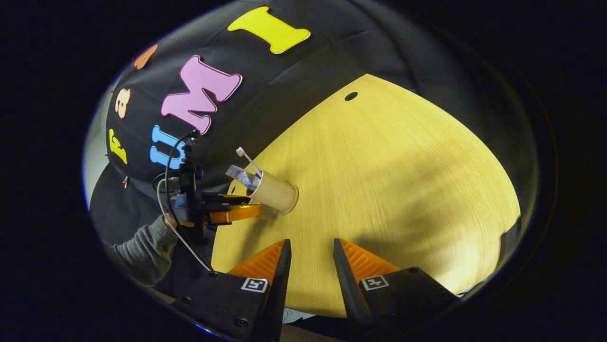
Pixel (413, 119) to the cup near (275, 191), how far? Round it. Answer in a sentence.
The distance from pixel (413, 119) to the cup near (275, 191) is 13 inches.
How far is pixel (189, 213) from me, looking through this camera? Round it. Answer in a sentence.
Pixel (189, 213) appears at a camera distance of 9 inches.
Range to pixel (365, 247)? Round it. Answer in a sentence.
Along the camera's viewing axis, pixel (365, 247) is 7 inches out.
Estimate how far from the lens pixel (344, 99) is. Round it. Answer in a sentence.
The picture puts pixel (344, 99) at a depth of 18 inches.
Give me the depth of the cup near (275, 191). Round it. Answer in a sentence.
The cup near (275, 191) sits 13 inches from the camera.
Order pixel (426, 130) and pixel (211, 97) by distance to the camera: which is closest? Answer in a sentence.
Weighing pixel (426, 130) against pixel (211, 97) for camera distance, the nearer is pixel (426, 130).
